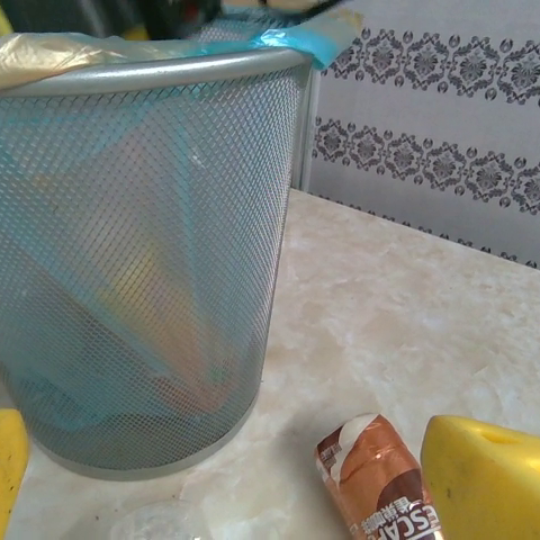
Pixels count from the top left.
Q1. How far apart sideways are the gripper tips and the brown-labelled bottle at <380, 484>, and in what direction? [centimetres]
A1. right by 9.3 cm

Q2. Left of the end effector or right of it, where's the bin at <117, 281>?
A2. left

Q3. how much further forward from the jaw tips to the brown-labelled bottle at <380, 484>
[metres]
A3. ~0.111 m

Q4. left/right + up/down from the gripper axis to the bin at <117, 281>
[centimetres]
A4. left by 5.2 cm; down by 2.6 cm

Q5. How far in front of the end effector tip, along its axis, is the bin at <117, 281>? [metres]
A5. ~0.122 m

